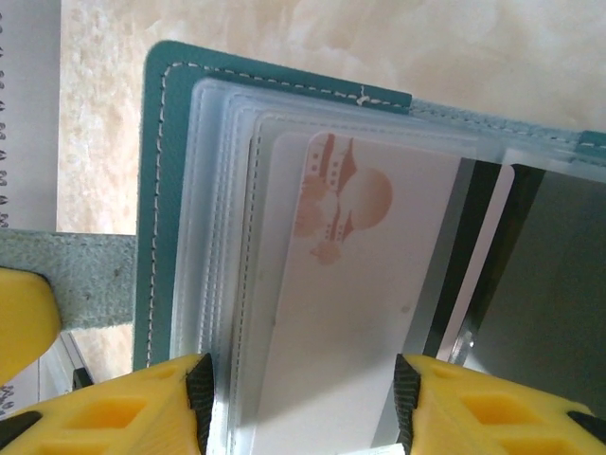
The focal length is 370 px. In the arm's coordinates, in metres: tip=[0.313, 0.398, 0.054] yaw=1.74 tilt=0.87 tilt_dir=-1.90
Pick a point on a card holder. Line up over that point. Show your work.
Card holder: at (218, 208)
Where the gripper would land: (305, 372)
Offset right in the image ~ 0.000 m
Offset up in the image ~ 0.042 m
Image right, in the arm's axes = (cos(yaw), sin(yaw)) = (cos(1.74), sin(1.74)) = (-0.168, 0.986)
Image up, in the arm's axes = (-sin(yaw), cos(yaw)) = (-0.986, -0.168)
Move = offset right * image right + offset up * image up = 0.000 * (-0.168, 0.986) + 0.042 * (-0.986, -0.168) = (-0.041, -0.007) m
New position = tip + move = (0.313, 0.398) + (-0.041, -0.007) = (0.272, 0.391) m
Distance to move = sqrt((-0.041)**2 + (-0.007)**2) = 0.042 m
Lined up already (within 0.02 m)? 0.042 >= 0.02, so no
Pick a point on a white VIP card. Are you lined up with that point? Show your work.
White VIP card: at (373, 198)
Where the gripper would land: (305, 372)
Offset right in the image ~ 0.021 m
Offset up in the image ~ 0.043 m
Image right, in the arm's axes = (cos(yaw), sin(yaw)) = (cos(1.74), sin(1.74)) = (-0.168, 0.986)
Image up, in the arm's axes = (-sin(yaw), cos(yaw)) = (-0.986, -0.168)
Move = offset right * image right + offset up * image up = 0.021 * (-0.168, 0.986) + 0.043 * (-0.986, -0.168) = (-0.046, 0.013) m
New position = tip + move = (0.313, 0.398) + (-0.046, 0.013) = (0.267, 0.411) m
Distance to move = sqrt((-0.046)**2 + 0.013**2) = 0.048 m
Lined up (within 0.02 m)? 0.048 >= 0.02, so no
